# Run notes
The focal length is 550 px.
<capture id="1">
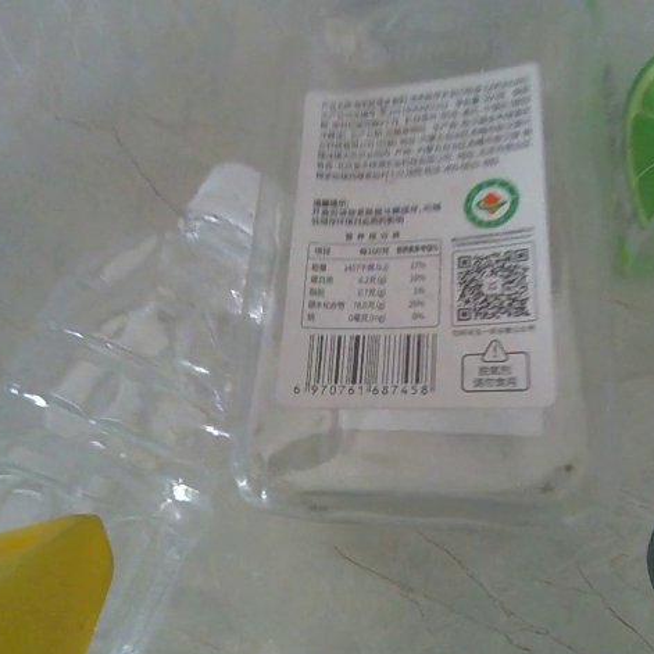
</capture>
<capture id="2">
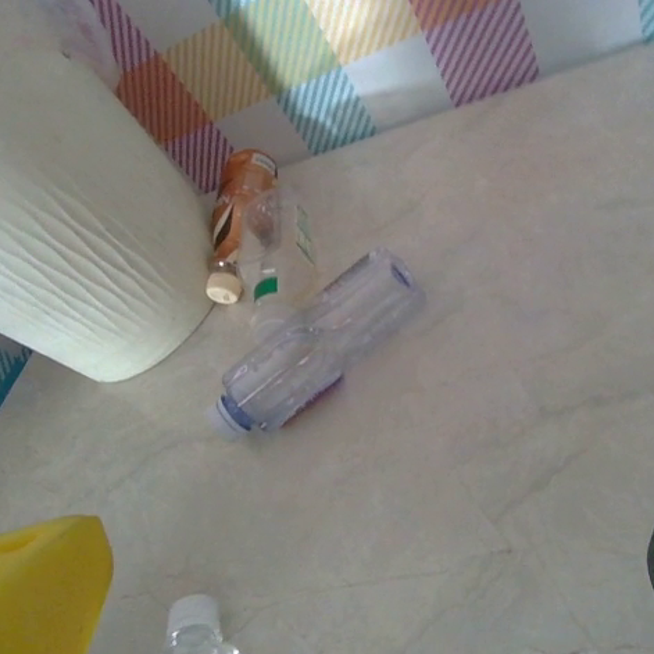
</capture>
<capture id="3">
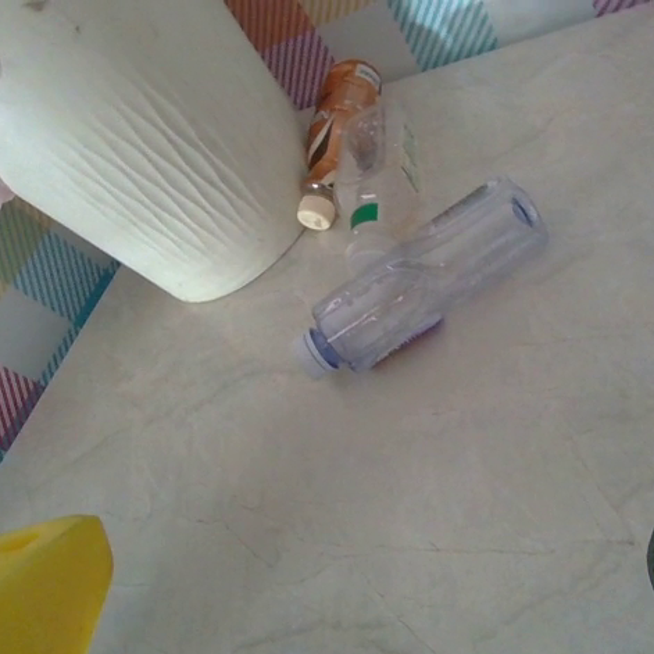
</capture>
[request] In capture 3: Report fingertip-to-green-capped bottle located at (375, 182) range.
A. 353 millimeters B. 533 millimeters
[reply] A. 353 millimeters
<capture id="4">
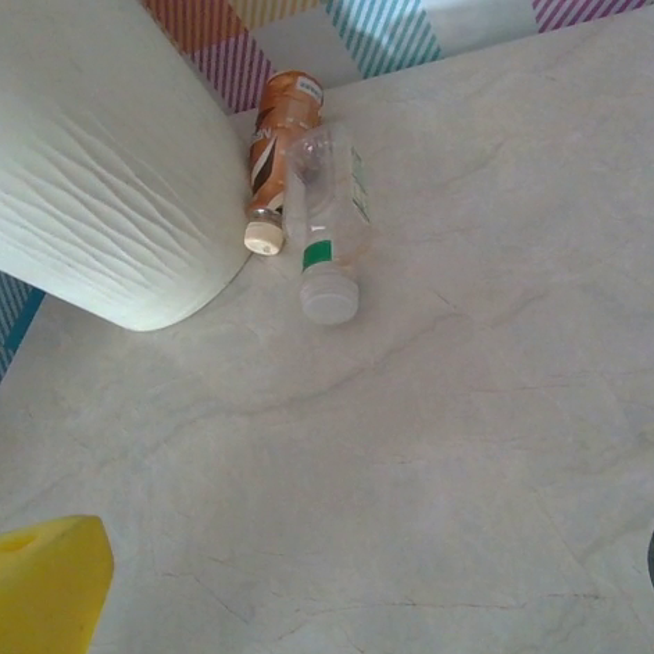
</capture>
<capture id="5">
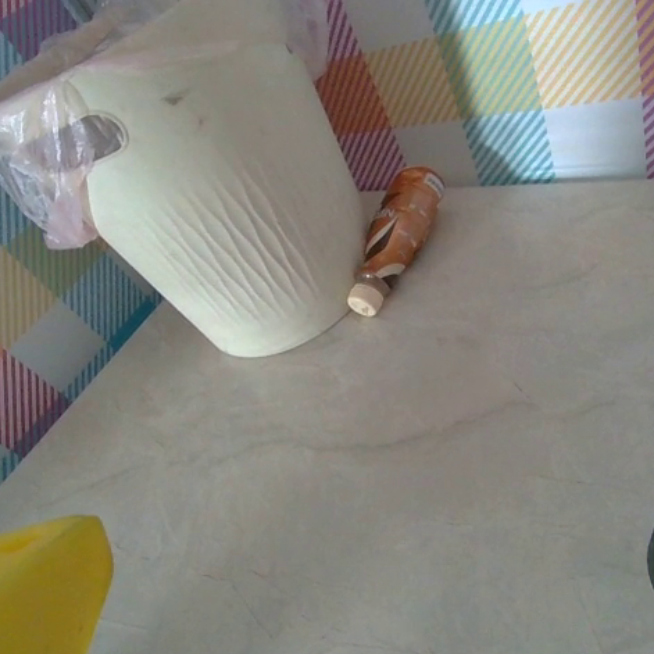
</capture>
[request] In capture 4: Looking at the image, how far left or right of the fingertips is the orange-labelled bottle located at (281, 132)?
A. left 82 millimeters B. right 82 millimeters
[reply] A. left 82 millimeters
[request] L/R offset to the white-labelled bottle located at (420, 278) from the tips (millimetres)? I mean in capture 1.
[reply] Right 9 millimeters.
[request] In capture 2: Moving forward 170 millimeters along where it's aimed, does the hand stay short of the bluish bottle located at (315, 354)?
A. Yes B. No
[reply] A. Yes
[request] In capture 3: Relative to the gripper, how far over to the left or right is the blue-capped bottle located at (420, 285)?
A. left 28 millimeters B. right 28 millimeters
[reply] B. right 28 millimeters
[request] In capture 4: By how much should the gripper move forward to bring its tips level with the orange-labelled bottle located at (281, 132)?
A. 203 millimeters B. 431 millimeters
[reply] B. 431 millimeters
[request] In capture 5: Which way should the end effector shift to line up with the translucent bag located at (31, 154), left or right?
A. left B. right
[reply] A. left
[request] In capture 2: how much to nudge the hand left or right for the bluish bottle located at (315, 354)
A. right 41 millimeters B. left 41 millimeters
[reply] B. left 41 millimeters
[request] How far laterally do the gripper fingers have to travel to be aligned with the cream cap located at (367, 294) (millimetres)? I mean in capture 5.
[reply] Left 7 millimeters.
